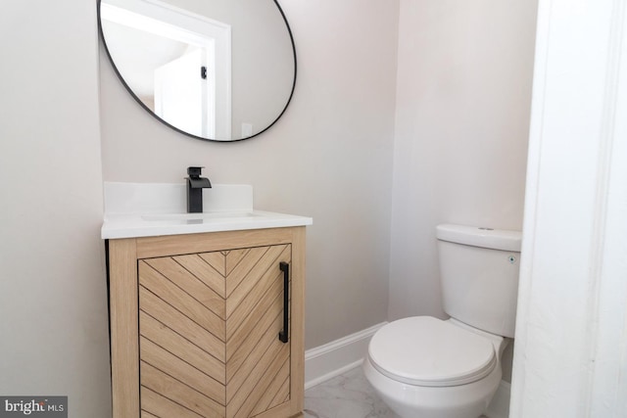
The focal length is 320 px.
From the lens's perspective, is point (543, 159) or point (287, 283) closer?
point (543, 159)

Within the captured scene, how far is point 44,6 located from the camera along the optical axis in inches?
32.9

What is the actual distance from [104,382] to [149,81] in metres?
1.00

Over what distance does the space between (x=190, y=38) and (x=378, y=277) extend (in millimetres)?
1538

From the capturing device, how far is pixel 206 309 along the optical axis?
872mm

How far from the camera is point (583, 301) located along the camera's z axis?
0.43 m

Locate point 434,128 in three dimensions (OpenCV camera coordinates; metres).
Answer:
(0.65, -0.43, 1.70)

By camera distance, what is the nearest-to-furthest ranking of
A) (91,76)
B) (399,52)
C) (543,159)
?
(543,159) < (91,76) < (399,52)

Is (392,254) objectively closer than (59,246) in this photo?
No

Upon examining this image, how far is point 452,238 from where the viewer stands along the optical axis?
140cm

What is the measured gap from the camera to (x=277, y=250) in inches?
39.4

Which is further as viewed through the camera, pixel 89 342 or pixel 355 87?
pixel 355 87

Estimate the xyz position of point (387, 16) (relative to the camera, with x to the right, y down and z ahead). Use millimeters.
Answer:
(424, -1105, 1821)

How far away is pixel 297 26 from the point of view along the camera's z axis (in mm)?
1489

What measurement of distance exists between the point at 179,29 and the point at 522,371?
4.68 ft

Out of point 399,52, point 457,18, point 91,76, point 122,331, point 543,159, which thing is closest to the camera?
point 543,159

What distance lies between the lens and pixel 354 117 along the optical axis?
1.73m

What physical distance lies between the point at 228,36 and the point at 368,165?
96 cm

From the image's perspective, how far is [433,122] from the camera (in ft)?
5.58

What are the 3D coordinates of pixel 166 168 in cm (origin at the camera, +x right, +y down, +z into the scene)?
(-55, -15, 120)

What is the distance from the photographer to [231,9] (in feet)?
4.24

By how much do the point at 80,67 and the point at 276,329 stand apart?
3.13 ft

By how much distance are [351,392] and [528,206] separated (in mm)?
1398
